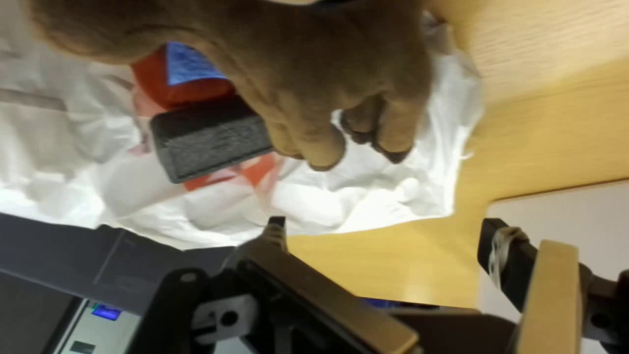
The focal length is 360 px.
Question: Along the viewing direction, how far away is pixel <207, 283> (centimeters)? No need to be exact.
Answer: I'd estimate 10 cm.

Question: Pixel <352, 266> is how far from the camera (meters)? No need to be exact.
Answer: 0.70 m or so.

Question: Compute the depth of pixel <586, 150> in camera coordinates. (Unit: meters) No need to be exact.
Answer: I'd say 0.30 m.

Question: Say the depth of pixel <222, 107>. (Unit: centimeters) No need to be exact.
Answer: 24 cm, roughly.

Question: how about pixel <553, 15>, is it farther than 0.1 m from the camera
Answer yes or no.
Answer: yes

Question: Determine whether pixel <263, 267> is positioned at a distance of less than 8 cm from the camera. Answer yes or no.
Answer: no

